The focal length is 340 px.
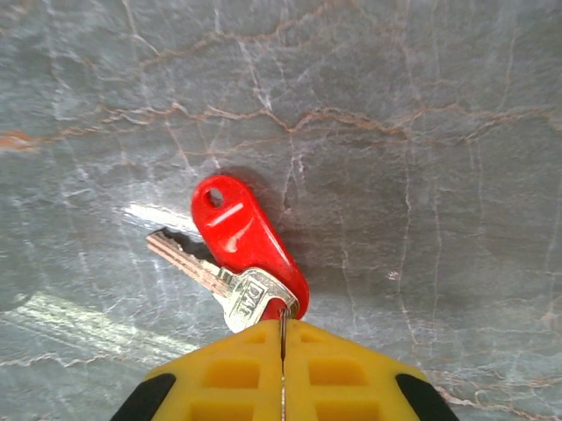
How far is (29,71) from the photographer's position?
0.10 metres

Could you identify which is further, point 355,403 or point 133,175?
point 133,175

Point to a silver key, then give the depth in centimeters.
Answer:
(230, 284), 10.3 centimeters

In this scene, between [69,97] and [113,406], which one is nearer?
[69,97]

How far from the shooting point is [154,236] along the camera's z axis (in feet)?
0.35

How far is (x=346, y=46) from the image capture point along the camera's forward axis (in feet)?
0.28

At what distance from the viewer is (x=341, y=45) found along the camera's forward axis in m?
0.09

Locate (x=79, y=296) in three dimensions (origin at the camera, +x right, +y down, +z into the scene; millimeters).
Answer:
(-74, 32, 122)

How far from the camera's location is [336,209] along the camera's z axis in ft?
0.33

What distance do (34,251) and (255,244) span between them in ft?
0.27

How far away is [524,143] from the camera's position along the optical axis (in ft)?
0.28

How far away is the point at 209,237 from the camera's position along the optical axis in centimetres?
10.2

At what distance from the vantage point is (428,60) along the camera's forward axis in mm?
84

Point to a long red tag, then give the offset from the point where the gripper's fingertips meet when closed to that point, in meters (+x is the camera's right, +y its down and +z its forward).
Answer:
[244, 230], offset (-0.012, -0.029, 0.006)

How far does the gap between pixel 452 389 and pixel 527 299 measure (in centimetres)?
3.9

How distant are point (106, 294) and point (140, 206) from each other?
0.124 ft

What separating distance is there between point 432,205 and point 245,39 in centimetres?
6.7

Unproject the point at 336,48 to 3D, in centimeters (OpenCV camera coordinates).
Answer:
(1.3, -4.0, 8.6)

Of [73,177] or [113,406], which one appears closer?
[73,177]
